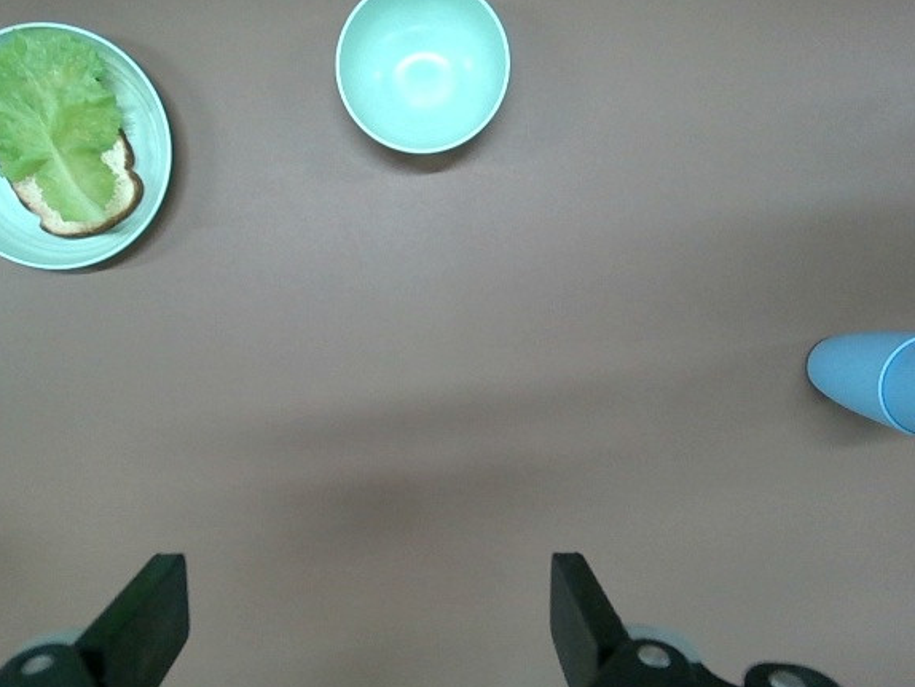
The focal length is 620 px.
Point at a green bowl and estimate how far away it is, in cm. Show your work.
Pixel: (424, 56)
Edge pixels: (337, 63), (509, 63)
Size in the image = 509 − 337 = 172 px
Actual size ≈ 13.4 cm
Depth = focal length × actual size ÷ size in the image = 620 × 13.4 ÷ 172 = 48.3 cm
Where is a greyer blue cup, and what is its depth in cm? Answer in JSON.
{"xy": [863, 370], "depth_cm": 46.6}
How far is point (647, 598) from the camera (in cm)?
57.4
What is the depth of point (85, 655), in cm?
11.2
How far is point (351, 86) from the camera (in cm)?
49.2
